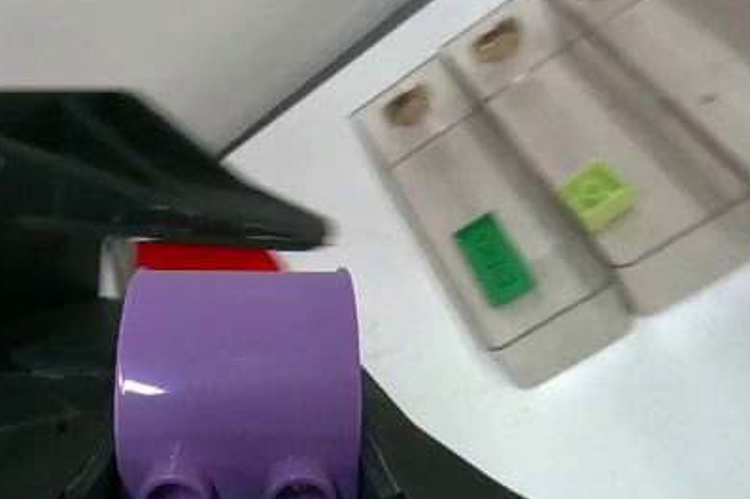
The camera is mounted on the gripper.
Which way would a fan aimed from the purple brick at 235,360 at the green brick at 495,263 push the air, right or left as seen by the camera?
Answer:
right
A person facing the same way as the camera: which side of the lime square brick at 597,193 is the purple brick at 235,360 on for them, left or right?
Answer:
left
If this image were projected onto a see-through screen, is the green brick at 495,263 on the left or right for viewers behind the screen?
Answer:
left
Would a line sliding down from the top of the photo reach the lime square brick at 597,193 before the purple brick at 235,360?
Answer:
yes
If both were identical tools, which would look smaller to this wrist camera, the lime square brick at 597,193 or the purple brick at 235,360?
Answer:
the lime square brick
